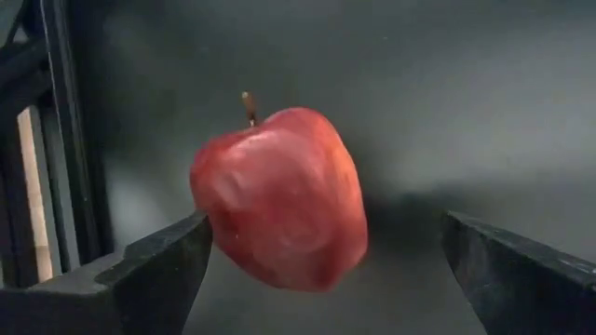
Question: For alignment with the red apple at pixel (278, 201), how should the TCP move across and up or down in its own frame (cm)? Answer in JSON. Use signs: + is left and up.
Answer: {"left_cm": 1.8, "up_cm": 0.6}

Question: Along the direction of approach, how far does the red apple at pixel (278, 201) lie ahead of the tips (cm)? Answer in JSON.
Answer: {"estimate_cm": 0.6}

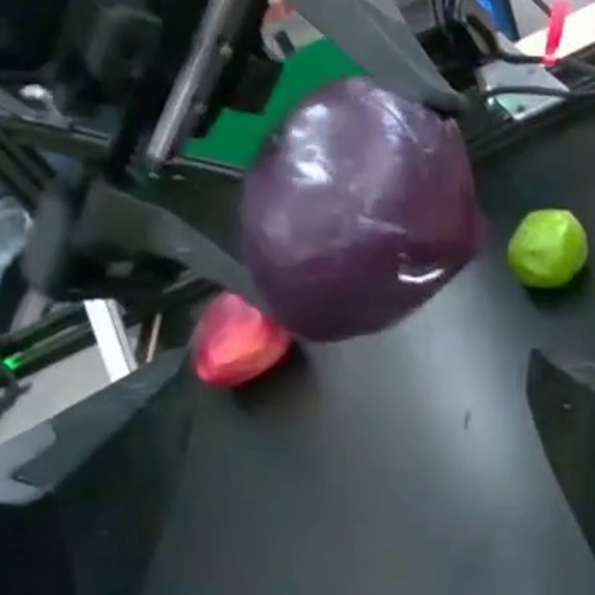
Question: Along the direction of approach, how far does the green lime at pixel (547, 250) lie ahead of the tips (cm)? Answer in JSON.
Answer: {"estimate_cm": 22.8}

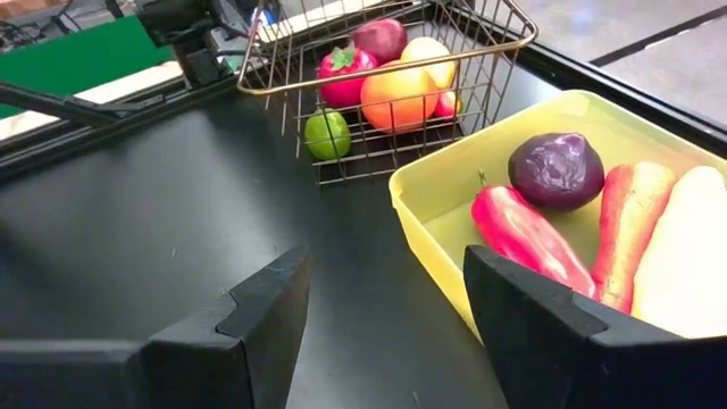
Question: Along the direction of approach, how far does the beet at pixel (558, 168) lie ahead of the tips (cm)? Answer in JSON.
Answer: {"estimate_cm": 16.1}

